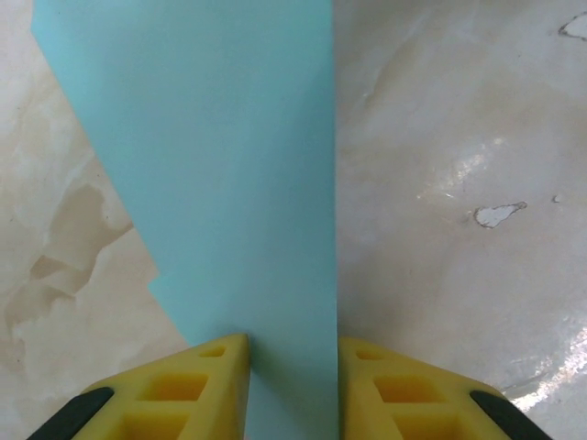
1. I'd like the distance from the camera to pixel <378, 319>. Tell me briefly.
Roughly 97 millimeters from the viewpoint.
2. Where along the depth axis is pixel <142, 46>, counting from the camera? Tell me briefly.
115 millimeters from the camera.
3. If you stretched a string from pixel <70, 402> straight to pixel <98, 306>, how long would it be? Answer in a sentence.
They're about 64 millimeters apart.
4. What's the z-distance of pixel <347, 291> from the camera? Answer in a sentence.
Its depth is about 100 millimeters.
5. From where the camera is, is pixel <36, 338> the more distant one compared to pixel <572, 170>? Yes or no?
yes
